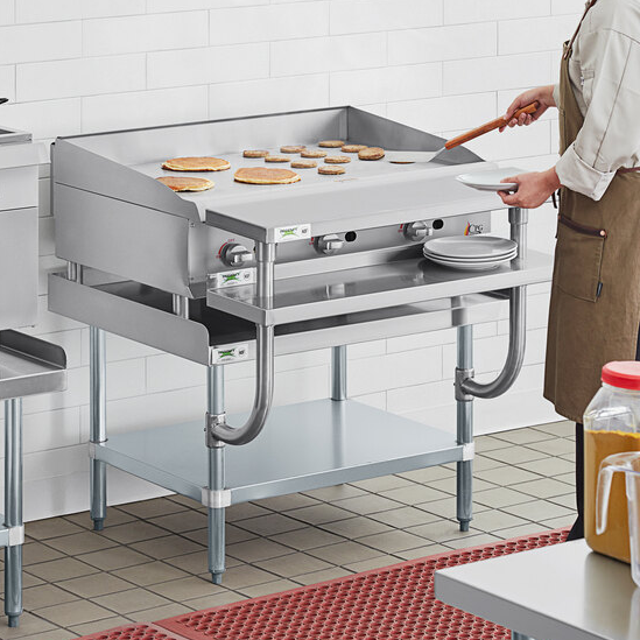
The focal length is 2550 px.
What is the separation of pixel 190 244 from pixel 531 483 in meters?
2.50

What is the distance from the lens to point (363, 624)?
23.2ft

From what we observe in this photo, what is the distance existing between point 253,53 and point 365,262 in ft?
4.26

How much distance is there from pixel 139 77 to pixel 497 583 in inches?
202

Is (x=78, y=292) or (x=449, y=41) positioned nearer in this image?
(x=78, y=292)

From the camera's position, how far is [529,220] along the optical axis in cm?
1027

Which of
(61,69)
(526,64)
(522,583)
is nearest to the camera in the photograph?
(522,583)

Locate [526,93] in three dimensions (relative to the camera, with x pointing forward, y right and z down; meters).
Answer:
(7.72, 0.62, -0.68)

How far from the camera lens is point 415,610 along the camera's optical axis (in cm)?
724

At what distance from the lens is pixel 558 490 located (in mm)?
9146

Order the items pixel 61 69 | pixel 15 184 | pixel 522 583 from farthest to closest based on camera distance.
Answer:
pixel 61 69
pixel 15 184
pixel 522 583

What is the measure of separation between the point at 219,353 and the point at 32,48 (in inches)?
57.3

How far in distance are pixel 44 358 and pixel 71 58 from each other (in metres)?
1.42

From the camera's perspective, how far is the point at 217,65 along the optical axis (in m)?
8.82

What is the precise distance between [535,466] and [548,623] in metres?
6.26

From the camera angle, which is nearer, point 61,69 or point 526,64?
point 61,69

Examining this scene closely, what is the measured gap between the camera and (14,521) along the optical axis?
7.06 m

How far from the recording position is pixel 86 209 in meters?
7.83

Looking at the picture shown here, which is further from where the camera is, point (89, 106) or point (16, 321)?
point (89, 106)

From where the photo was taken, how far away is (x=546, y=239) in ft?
34.2

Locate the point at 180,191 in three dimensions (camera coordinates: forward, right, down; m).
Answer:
(7.61, -0.42, -0.38)

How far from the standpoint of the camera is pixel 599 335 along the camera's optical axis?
22.2 ft

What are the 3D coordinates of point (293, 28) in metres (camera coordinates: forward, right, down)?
(9.07, -0.10, -1.04)
